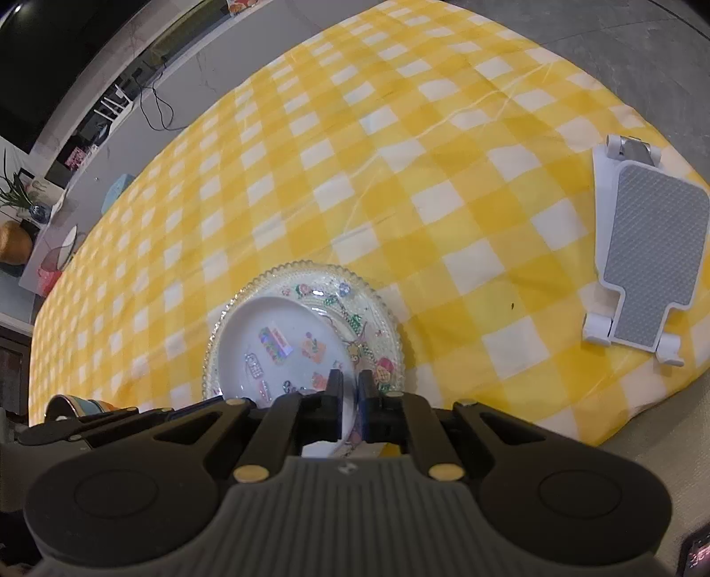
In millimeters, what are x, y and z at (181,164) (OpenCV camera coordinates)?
(-242, -194, 405)

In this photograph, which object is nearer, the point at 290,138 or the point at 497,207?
the point at 497,207

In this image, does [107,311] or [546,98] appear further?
[107,311]

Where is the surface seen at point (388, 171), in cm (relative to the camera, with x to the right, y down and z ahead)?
(3.0, -9.8, 24.1)

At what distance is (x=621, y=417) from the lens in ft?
0.411

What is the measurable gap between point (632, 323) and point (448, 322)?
109 millimetres

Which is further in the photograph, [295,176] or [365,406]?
[295,176]

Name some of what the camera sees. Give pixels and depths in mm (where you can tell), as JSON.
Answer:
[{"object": "glass plate", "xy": [377, 320]}, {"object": "white plate", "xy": [275, 341], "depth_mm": 179}]

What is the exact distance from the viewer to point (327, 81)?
32.6cm

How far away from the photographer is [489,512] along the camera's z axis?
4.4 cm

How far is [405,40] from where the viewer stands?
0.301m

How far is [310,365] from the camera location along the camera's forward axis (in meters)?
0.168

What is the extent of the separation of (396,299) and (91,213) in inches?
83.64

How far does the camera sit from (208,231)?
312 millimetres

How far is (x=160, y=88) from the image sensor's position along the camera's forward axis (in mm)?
1160

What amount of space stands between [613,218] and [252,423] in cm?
17.6

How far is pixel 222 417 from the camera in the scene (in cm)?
8.0

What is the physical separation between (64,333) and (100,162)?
1430 mm
